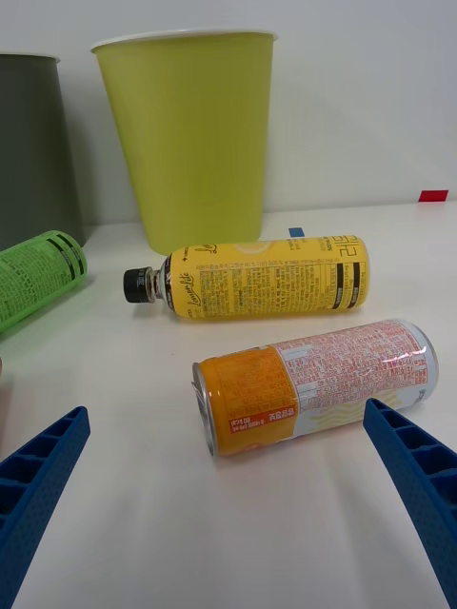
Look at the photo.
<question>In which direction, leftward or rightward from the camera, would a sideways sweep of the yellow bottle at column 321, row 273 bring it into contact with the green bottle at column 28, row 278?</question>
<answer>leftward</answer>
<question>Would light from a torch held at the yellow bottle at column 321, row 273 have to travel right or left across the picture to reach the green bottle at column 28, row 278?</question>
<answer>left</answer>
